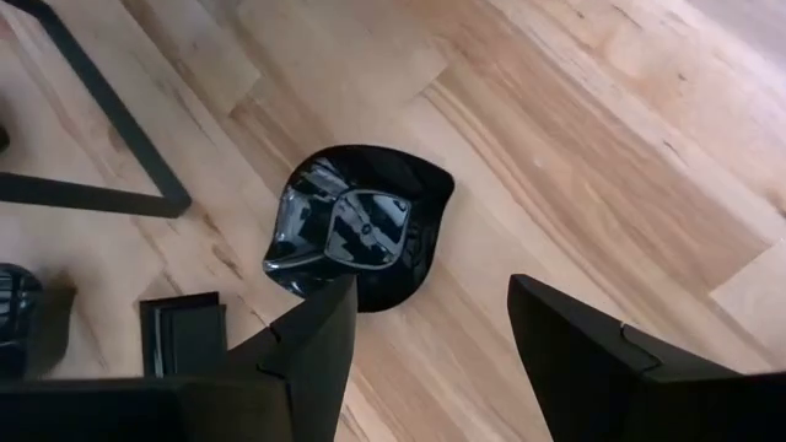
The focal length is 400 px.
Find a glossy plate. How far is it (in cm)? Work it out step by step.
Pixel: (366, 194)
Opposite edges: (280, 203), (433, 249)
Size in the image = √((433 - 280)² + (249 - 203)²) = 160 px
Real size ≈ 8.1 cm
Depth = focal length × real size / size in the image = 400 × 8.1 / 160 = 20.2 cm
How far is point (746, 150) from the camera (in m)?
0.177
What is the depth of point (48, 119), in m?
0.309
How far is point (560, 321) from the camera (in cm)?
7.8
